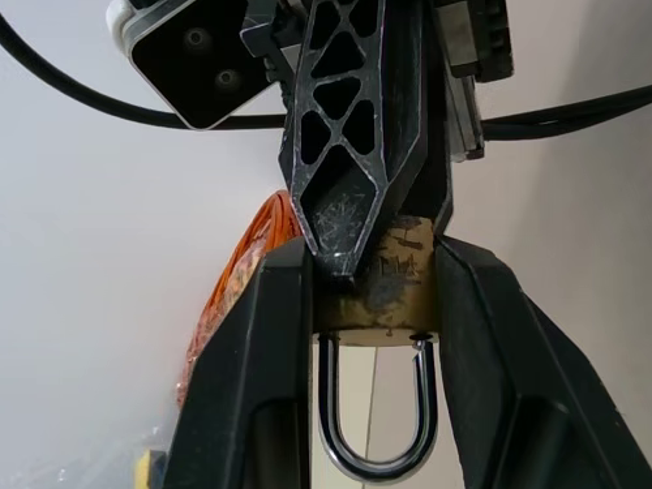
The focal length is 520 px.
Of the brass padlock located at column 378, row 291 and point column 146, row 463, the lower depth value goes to the brass padlock located at column 378, row 291.
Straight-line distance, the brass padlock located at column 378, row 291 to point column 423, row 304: 0.3 in.
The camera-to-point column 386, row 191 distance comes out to 3.6 in.
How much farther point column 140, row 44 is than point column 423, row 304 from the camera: 2.7 in.
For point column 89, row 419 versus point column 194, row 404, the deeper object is point column 89, row 419.
